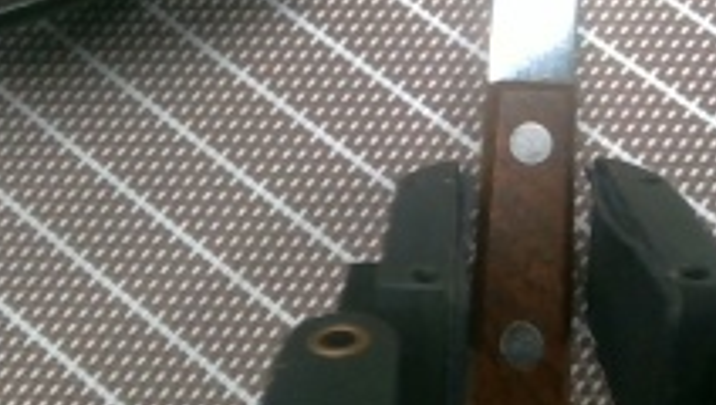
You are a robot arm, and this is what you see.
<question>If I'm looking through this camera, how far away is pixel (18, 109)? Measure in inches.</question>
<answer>5.0 in or so.</answer>
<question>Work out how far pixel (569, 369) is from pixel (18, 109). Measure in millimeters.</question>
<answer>Roughly 96 mm in a straight line.</answer>
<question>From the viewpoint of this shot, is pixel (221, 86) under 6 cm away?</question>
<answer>no</answer>
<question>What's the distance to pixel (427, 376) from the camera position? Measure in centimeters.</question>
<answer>7.5 cm or so.</answer>
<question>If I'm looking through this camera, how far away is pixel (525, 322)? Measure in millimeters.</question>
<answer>About 88 mm.</answer>
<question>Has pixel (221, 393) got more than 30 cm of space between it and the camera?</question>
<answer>no</answer>
